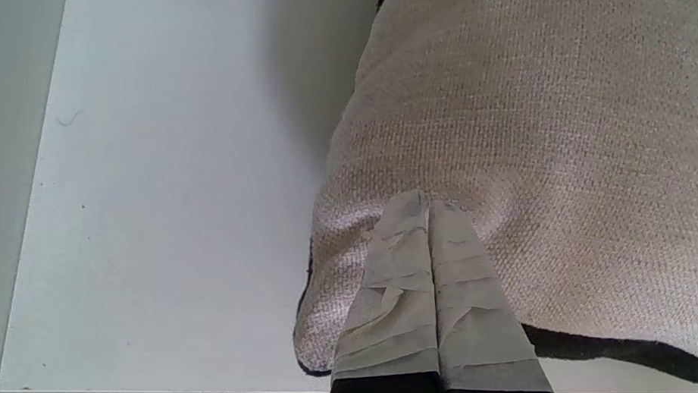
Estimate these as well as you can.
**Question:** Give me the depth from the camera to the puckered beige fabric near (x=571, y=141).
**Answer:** Estimated at 173 mm.

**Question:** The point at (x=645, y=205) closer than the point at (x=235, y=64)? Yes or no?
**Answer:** Yes.

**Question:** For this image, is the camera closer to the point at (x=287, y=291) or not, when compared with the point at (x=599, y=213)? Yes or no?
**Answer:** No.

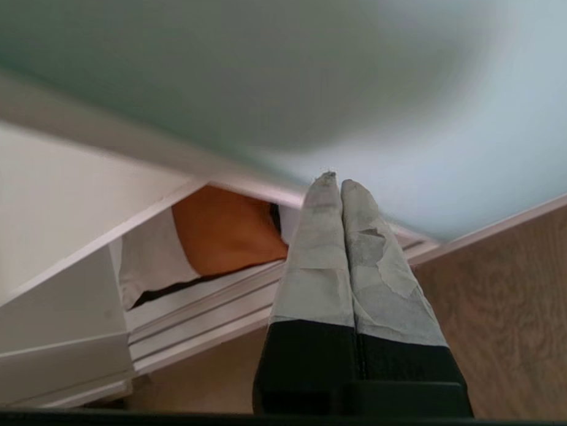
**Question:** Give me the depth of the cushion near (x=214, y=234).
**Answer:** Estimated at 740 mm.

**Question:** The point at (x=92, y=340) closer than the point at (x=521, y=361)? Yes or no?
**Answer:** No.

